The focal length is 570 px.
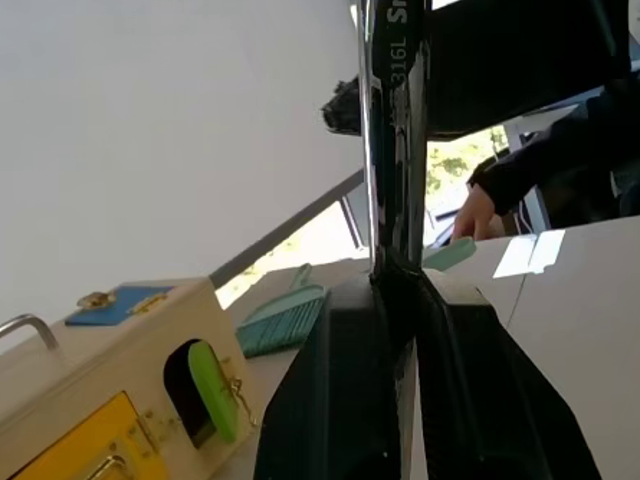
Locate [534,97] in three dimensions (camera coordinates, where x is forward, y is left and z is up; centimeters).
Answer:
(12.9, -5.0, 3.3)

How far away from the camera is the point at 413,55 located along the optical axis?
79 millimetres

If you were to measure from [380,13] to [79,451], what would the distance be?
340 millimetres

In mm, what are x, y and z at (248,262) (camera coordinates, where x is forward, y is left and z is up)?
(1002, 125, -40)

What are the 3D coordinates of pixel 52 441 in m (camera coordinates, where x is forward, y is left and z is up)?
(0.330, 0.155, -0.118)

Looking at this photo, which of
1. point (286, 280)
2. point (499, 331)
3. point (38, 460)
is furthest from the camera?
point (286, 280)

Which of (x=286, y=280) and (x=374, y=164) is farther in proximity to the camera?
(x=286, y=280)

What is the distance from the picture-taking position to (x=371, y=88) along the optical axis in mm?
82

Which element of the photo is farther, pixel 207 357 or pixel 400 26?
pixel 207 357

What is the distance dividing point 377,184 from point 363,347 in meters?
0.028

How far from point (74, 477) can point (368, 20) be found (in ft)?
1.114

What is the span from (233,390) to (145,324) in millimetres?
87

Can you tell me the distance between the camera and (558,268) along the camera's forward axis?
0.523 meters

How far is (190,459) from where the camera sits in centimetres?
39.9

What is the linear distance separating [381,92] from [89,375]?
32.8 cm

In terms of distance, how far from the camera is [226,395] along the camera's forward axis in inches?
16.18

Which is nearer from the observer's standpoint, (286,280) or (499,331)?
(499,331)

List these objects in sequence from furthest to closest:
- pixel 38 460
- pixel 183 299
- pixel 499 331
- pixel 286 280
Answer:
pixel 286 280
pixel 183 299
pixel 38 460
pixel 499 331

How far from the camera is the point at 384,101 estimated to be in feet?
0.268

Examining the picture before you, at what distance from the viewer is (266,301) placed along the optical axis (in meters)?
0.679

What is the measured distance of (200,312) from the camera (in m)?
0.423

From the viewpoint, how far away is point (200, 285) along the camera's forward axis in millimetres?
426

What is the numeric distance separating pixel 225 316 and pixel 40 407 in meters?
0.146
